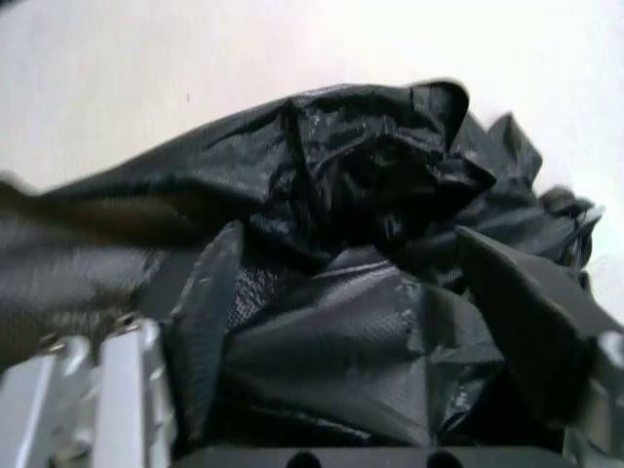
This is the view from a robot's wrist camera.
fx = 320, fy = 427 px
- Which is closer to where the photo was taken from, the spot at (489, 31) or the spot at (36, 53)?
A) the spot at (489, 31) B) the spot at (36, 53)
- A
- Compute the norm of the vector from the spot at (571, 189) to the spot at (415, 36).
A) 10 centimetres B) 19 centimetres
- B
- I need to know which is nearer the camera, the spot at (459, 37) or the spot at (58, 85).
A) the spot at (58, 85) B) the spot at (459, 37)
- B
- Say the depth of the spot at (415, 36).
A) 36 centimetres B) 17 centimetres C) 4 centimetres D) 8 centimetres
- A
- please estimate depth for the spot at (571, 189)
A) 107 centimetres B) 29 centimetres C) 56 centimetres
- B
